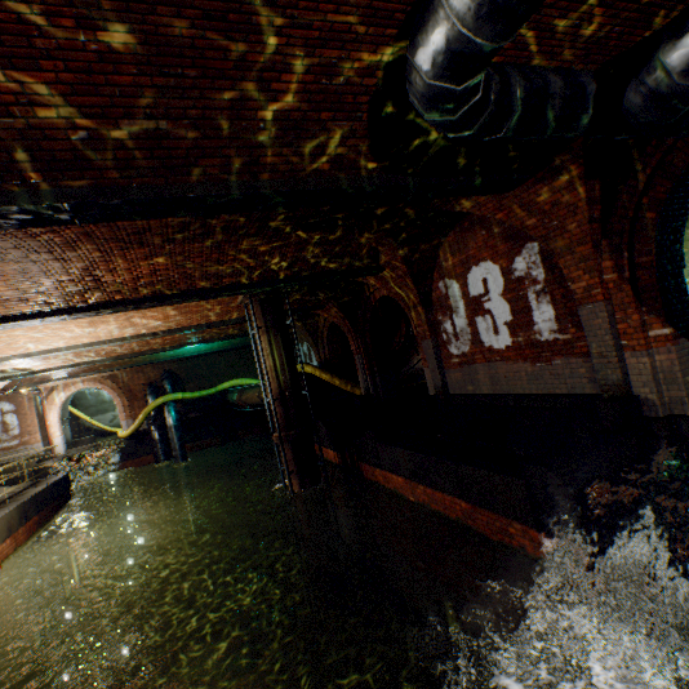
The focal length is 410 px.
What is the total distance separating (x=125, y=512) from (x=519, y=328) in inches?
944

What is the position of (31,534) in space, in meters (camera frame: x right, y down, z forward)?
(-10.33, 6.29, 13.79)

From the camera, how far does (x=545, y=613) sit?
19.9 feet

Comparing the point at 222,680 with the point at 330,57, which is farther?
the point at 222,680

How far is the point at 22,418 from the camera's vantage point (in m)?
24.1

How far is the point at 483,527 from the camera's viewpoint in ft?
23.2

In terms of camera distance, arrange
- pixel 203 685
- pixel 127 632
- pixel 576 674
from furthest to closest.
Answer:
pixel 127 632 → pixel 203 685 → pixel 576 674

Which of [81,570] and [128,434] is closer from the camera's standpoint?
[81,570]

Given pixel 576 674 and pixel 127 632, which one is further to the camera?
pixel 127 632

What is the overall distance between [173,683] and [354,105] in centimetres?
1450

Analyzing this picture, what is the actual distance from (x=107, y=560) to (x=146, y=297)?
1880 centimetres

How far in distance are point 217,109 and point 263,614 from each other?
14.6 metres

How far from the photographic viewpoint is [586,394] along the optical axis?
728 cm

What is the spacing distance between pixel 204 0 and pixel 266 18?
44 centimetres

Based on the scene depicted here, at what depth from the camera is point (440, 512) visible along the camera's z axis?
27.2ft

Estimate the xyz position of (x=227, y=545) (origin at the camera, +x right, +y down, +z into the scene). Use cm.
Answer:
(-566, 977, 2019)

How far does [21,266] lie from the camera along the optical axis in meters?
6.49

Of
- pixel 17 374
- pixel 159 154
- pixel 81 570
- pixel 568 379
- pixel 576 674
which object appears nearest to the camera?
pixel 159 154

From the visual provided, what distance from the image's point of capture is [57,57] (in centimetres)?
287

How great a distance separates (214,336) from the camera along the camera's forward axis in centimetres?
1850

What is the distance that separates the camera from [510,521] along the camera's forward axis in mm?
6399

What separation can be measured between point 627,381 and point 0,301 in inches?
420

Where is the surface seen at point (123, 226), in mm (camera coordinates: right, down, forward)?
(-3012, -1611, 5674)
